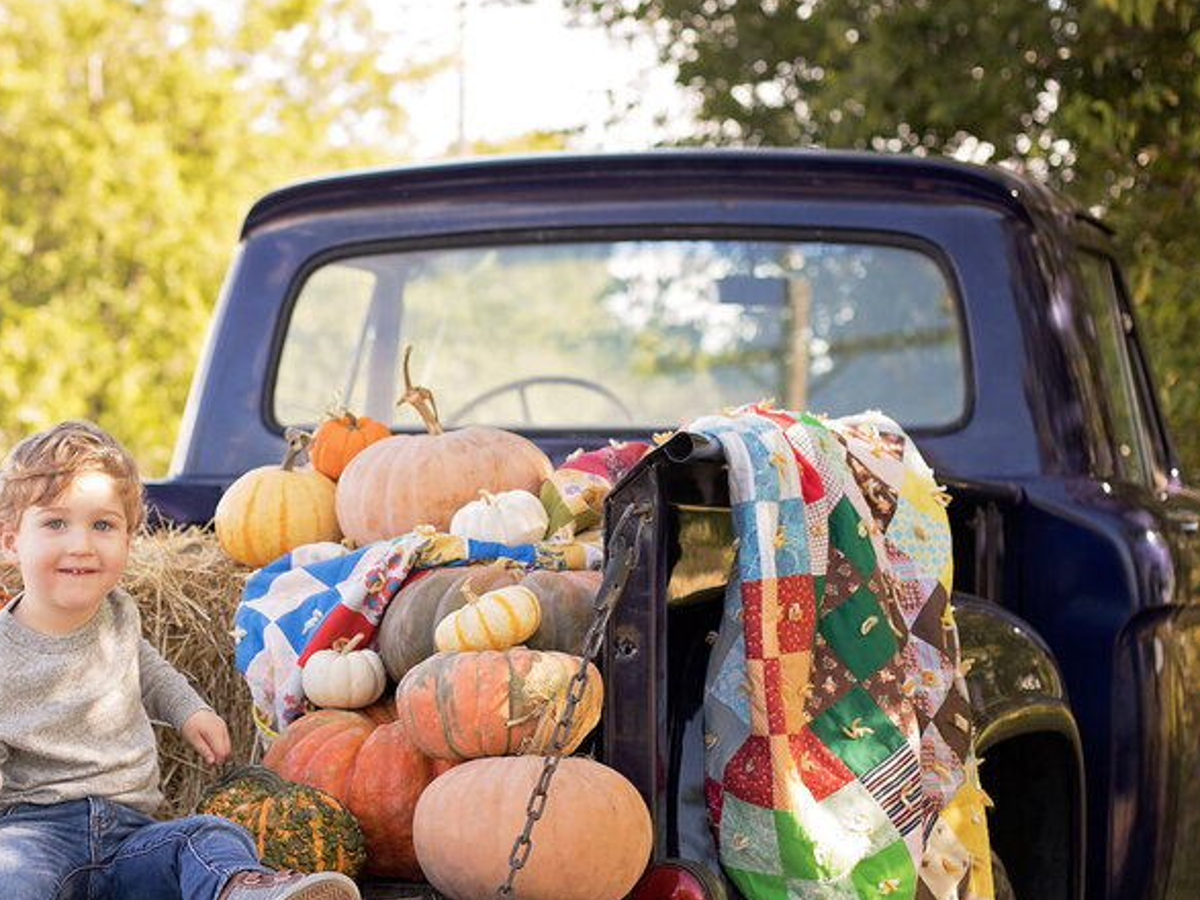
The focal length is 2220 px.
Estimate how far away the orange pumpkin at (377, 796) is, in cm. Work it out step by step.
Opposite edges: (285, 730), (420, 876)
Actual size ≈ 31.0 cm
Apparent size = √((420 - 285)² + (876 - 730)²) = 199 px
Depth = focal length × actual size / apparent size = 2220 × 31.0 / 199 = 345.8 cm
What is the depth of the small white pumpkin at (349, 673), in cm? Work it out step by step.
Opposite edges: (302, 674), (387, 674)
Actual size ≈ 13.9 cm
Apparent size = 387 - 302 = 85 px
Depth = focal length × actual size / apparent size = 2220 × 13.9 / 85 = 363.0 cm
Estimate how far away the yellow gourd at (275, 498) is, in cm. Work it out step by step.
Opposite edges: (212, 523), (333, 479)
Actual size ≈ 24.8 cm
Apparent size = √((333 - 212)² + (523 - 479)²) = 129 px
Depth = focal length × actual size / apparent size = 2220 × 24.8 / 129 = 426.8 cm
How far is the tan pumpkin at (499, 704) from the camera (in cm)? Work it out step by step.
Opposite edges: (396, 711), (603, 695)
Actual size ≈ 29.8 cm
Apparent size = √((603 - 396)² + (711 - 695)²) = 208 px
Depth = focal length × actual size / apparent size = 2220 × 29.8 / 208 = 318.1 cm
